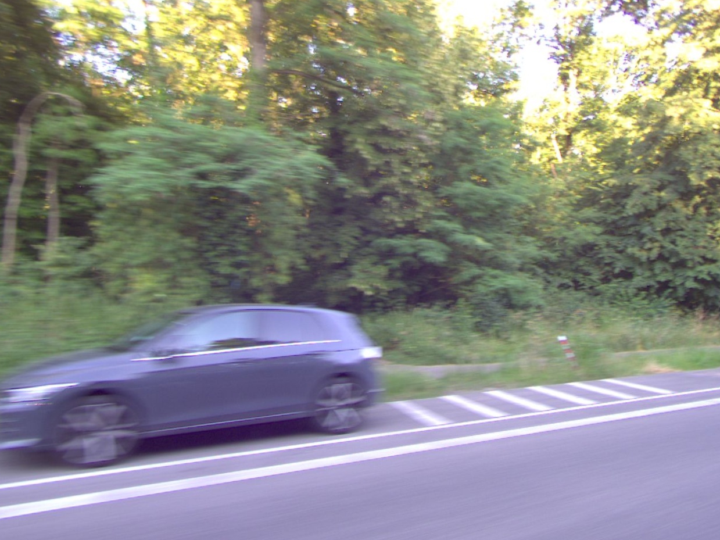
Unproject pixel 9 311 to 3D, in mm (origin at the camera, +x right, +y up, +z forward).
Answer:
(-7529, -843, 11975)

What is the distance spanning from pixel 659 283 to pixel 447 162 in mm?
11750

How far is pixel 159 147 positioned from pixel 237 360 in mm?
8148

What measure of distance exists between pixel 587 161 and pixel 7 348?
27.2 m

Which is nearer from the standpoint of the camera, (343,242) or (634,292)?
(343,242)

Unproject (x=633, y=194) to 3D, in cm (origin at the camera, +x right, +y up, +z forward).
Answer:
(1094, 291, 2348)

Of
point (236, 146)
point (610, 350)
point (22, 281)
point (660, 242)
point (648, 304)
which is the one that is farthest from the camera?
point (660, 242)

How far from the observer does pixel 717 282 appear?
23.3 metres

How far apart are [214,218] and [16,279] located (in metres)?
4.65

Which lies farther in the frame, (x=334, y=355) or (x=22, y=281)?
(x=22, y=281)

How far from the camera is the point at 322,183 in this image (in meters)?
19.8

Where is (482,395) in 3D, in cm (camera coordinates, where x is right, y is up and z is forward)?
(185, -183, 868)

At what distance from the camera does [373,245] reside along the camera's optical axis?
731 inches

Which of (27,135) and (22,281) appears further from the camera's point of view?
(27,135)

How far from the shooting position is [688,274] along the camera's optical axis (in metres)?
22.5

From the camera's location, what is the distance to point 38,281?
13.7m

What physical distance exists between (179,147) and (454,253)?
11.9 meters

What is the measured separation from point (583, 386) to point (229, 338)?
5.99m

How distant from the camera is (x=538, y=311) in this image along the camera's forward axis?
20505mm

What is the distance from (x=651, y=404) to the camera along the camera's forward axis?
7.80m

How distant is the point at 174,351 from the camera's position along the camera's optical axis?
5.56 metres

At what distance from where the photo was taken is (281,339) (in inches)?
245

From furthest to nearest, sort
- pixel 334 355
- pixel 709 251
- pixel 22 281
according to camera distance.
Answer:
pixel 709 251 > pixel 22 281 > pixel 334 355
